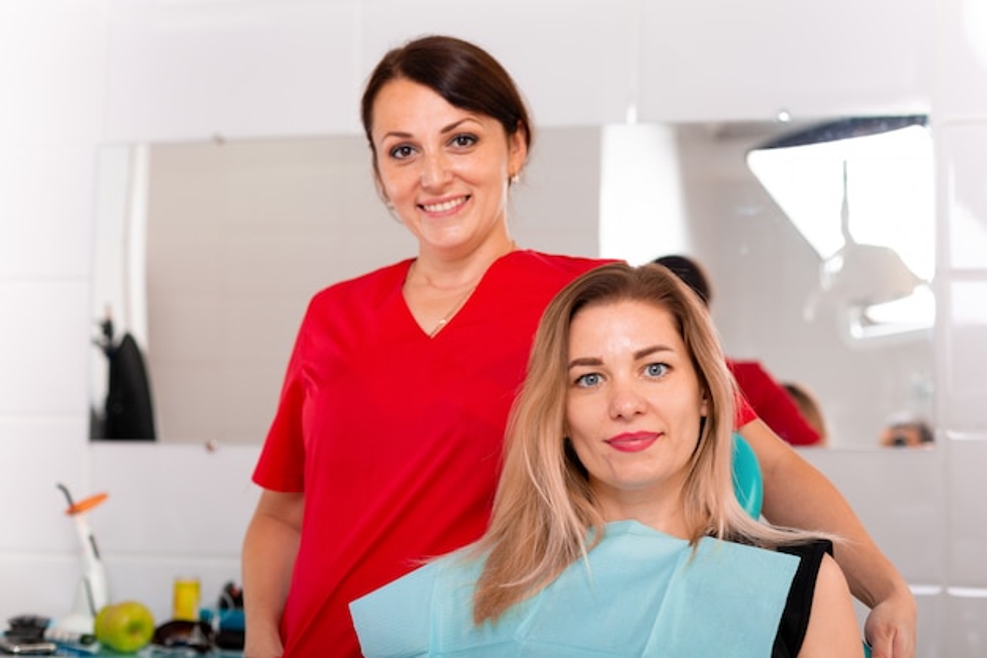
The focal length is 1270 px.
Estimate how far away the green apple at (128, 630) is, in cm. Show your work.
Edges: (94, 627), (154, 627)
Physical size ≈ 10.6 cm
Apparent size = 154 − 94 = 60 px
Distance = focal length × physical size ÷ apparent size = 1270 × 10.6 ÷ 60 = 224.4 cm
